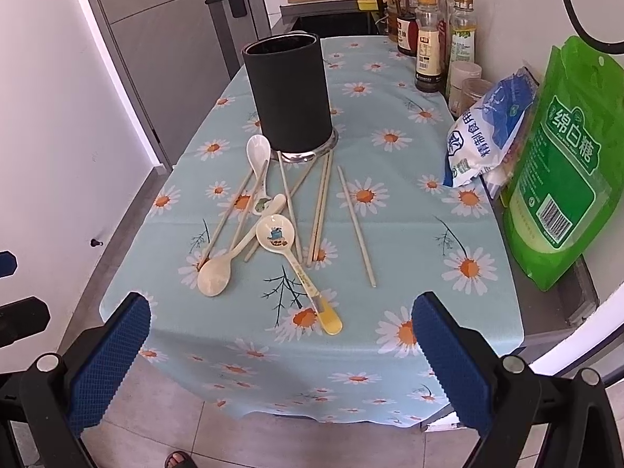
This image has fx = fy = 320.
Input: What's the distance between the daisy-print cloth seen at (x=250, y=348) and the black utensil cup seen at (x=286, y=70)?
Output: 31.9 centimetres
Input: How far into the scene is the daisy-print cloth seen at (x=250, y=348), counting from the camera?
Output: 29.3 centimetres
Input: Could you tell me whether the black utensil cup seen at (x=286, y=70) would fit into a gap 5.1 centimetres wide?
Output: nope
